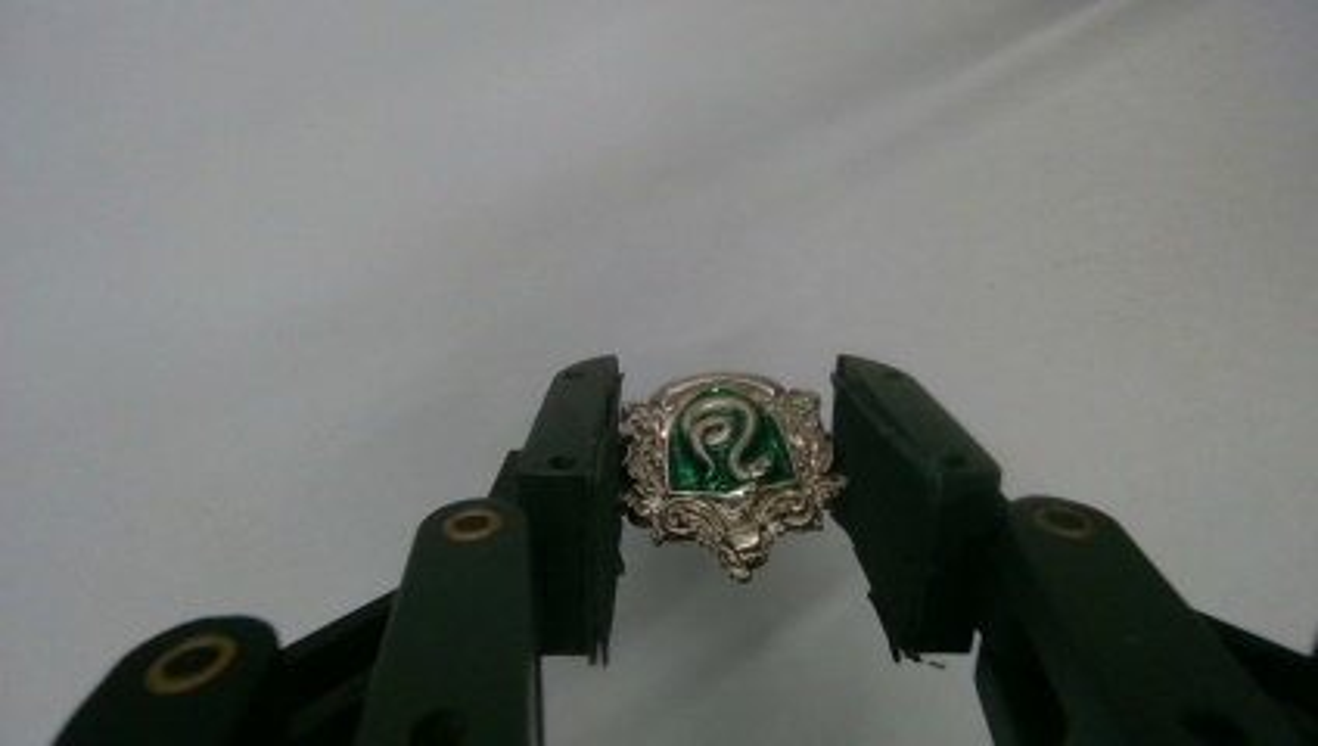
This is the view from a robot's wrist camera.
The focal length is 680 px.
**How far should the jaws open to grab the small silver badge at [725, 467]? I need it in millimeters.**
28 mm or so.

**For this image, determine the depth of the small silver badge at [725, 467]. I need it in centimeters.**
The camera is 9 cm from the small silver badge at [725, 467].

